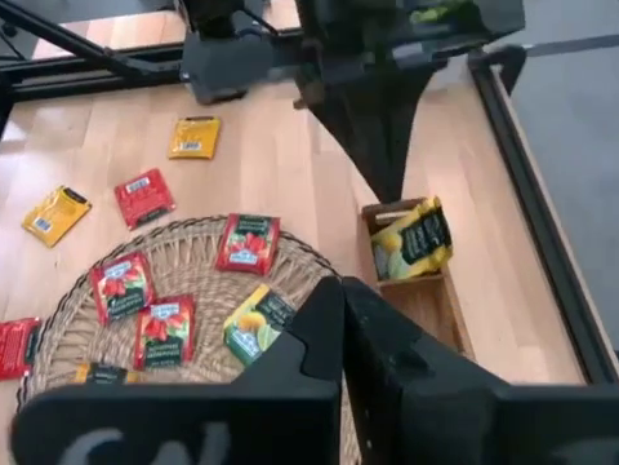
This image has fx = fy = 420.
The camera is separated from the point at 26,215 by 542 millimeters.
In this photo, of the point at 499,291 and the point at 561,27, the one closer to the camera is the point at 499,291.
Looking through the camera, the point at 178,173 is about 561 millimeters away.
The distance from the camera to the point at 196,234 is 511 millimeters.
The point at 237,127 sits 594 millimeters from the camera.
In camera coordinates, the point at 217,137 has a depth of 586 millimeters.
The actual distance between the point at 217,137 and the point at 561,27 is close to 1938 millimeters.
